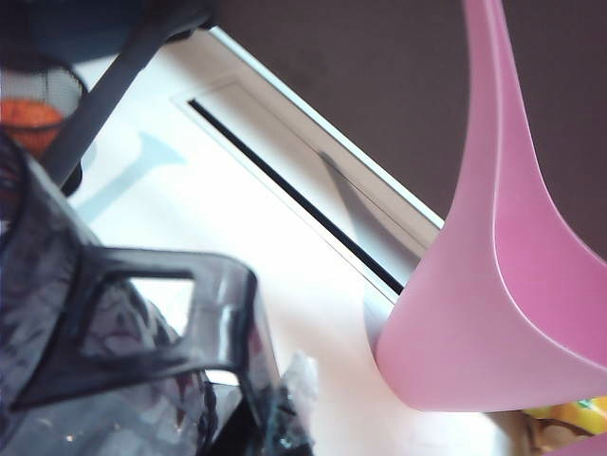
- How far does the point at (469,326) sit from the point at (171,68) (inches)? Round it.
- Around 18 inches.
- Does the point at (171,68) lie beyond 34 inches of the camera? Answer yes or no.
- no
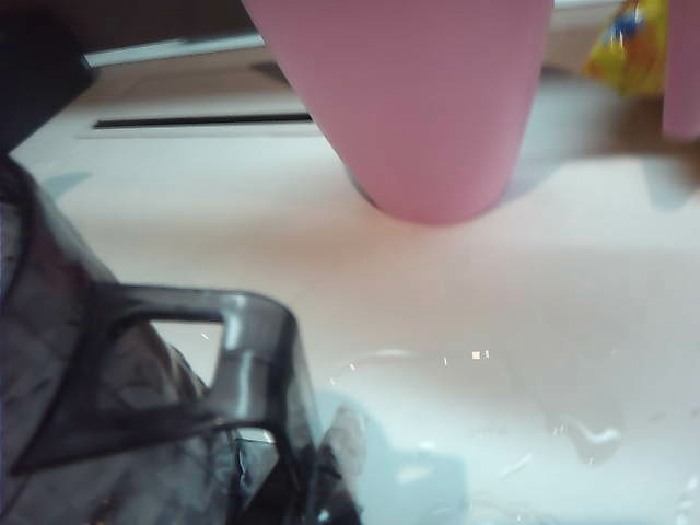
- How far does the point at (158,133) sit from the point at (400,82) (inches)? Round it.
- Around 13 inches.
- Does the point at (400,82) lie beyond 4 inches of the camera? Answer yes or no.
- yes
